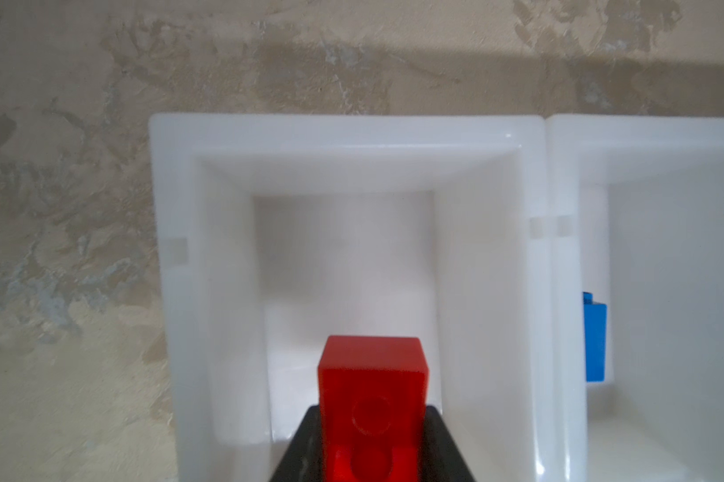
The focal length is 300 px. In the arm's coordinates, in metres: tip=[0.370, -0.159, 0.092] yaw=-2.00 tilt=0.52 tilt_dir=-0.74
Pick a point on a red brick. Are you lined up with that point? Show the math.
Red brick: pixel (373, 366)
Going straight down, the gripper lands at: (374, 427)
Error right in the picture ≈ -0.003 m
Error up in the picture ≈ 0.023 m
Picture right, in the arm's axes = (cos(yaw), sin(yaw)) = (cos(-2.00), sin(-2.00)) = (-0.416, -0.909)
Picture up, in the arm's axes = (-sin(yaw), cos(yaw)) = (0.909, -0.416)
Move = error right × picture right + error up × picture up = -0.003 × (-0.416, -0.909) + 0.023 × (0.909, -0.416) = (0.022, -0.007) m
Target = tip + move = (0.370, -0.159) + (0.022, -0.007) = (0.392, -0.166) m
Distance to move = √(0.022² + (-0.007)²) = 0.023 m
Lined up (within 0.02 m)? 0.023 ≥ 0.02, so no
